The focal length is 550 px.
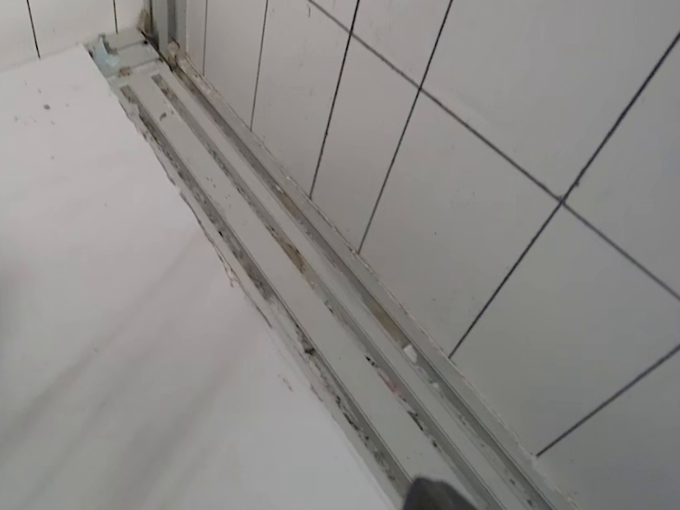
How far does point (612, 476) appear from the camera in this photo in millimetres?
320

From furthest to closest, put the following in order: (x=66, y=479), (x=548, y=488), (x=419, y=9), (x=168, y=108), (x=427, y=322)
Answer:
(x=168, y=108)
(x=427, y=322)
(x=548, y=488)
(x=419, y=9)
(x=66, y=479)

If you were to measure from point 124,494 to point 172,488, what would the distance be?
0.071 feet

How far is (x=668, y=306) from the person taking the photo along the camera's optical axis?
27.6 centimetres

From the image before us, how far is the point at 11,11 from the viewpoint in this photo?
1.259ft

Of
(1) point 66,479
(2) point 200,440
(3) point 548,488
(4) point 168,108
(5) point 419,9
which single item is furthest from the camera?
(4) point 168,108

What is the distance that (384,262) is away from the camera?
1.245ft

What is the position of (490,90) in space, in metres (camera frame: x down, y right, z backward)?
(-0.072, 0.064, -0.288)

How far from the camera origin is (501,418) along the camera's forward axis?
1.155 feet

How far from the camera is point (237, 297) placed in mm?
317

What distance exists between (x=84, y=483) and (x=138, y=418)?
37 millimetres

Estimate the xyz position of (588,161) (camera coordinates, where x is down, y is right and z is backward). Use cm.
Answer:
(-3.7, 9.4, -27.2)

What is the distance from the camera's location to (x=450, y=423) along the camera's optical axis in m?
0.34

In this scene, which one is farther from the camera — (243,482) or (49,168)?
(49,168)

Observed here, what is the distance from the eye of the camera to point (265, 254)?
0.36m

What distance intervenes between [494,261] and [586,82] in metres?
0.10

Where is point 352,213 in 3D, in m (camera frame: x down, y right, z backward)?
(-0.026, 0.004, -0.388)

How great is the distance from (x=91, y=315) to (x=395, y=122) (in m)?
0.20

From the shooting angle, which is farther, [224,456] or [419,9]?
[419,9]

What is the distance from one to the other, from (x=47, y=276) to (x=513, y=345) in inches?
9.90

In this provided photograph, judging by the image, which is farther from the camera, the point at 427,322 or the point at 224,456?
the point at 427,322

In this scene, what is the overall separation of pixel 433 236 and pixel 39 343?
0.738 feet

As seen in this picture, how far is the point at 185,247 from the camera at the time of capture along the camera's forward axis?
0.33 meters
